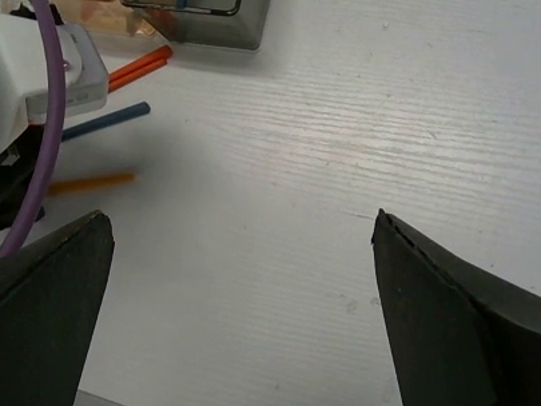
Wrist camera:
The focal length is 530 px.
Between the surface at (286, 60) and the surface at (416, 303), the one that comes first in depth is the surface at (416, 303).
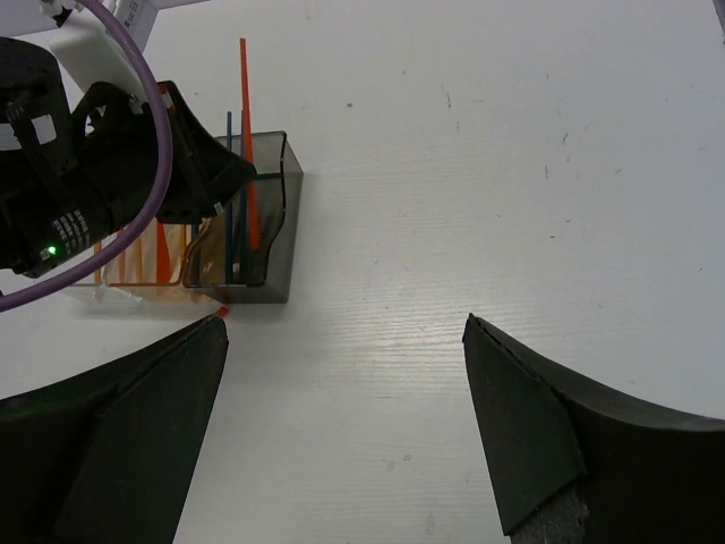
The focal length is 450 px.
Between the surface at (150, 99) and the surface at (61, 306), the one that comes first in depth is the surface at (150, 99).
